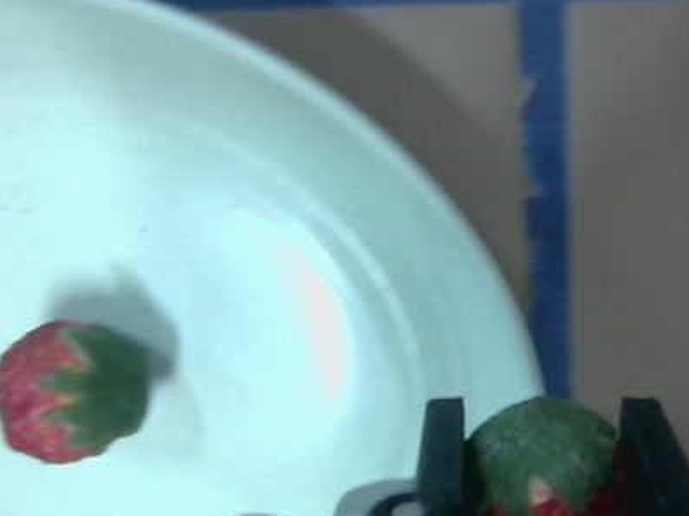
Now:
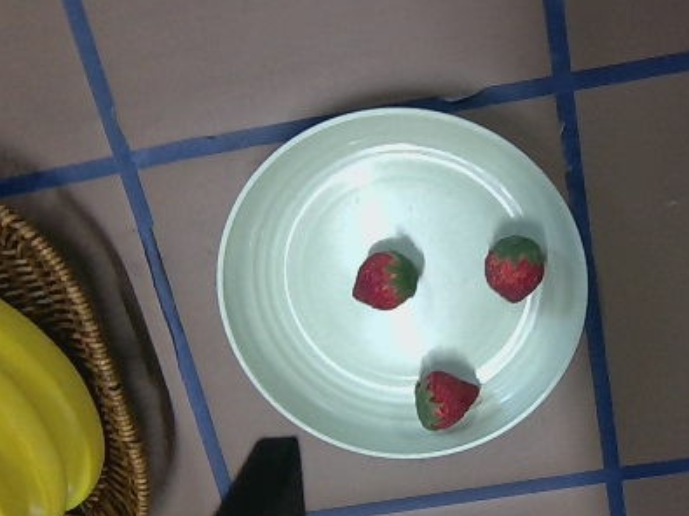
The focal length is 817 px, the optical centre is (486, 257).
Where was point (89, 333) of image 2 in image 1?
out of view
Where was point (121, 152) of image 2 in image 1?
out of view
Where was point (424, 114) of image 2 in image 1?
[133, 8]
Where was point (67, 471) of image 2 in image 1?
out of view
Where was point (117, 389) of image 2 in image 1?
out of view
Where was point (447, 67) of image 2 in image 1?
out of view
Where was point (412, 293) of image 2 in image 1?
[124, 432]
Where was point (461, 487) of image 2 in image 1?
out of view
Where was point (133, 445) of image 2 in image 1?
out of view
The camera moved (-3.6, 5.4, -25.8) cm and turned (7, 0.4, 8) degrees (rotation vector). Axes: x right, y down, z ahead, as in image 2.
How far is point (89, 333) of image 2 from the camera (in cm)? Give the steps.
Same point in image 1: out of view, so can't triangulate
Estimated depth ≈ 43.1 cm
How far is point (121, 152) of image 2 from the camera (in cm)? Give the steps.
Same point in image 1: out of view, so can't triangulate
Estimated depth ≈ 43.5 cm
